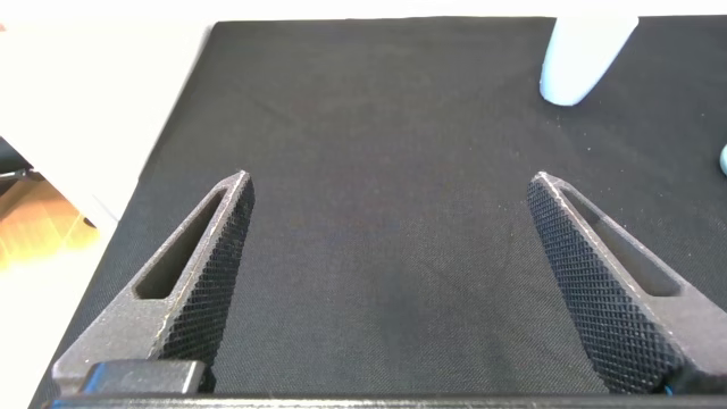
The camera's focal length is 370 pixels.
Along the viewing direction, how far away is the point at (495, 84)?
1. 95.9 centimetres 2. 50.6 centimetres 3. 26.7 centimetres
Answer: 2
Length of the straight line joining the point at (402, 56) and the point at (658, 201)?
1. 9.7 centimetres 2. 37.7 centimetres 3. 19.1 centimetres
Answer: 2
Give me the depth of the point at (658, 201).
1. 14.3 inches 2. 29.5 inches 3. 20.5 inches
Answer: 1
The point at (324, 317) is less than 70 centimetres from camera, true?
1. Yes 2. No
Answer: 1
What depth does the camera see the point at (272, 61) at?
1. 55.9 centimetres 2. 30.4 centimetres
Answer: 1
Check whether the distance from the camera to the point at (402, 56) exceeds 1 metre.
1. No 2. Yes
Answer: 1
